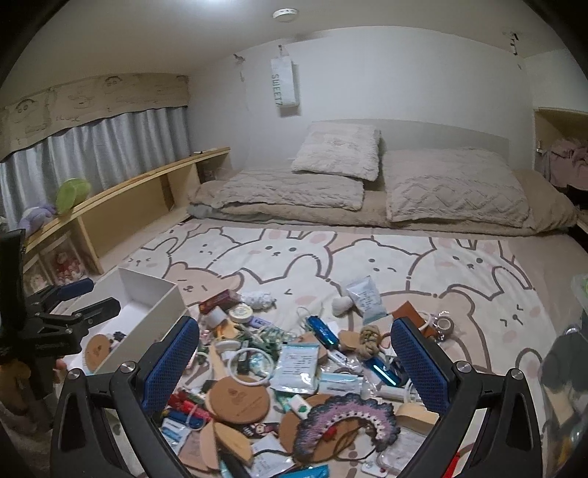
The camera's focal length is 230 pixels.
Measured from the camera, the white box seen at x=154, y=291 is 19 inches away.
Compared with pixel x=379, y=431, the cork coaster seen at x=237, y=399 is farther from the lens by 3 inches.
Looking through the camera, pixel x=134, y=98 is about 32 inches away.
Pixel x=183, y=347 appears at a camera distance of 4 inches.
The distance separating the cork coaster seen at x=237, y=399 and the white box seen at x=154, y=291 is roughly 13 inches.
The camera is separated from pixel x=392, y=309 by 18 inches.
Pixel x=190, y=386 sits 13 inches from the camera.
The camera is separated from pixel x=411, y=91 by 32 inches.
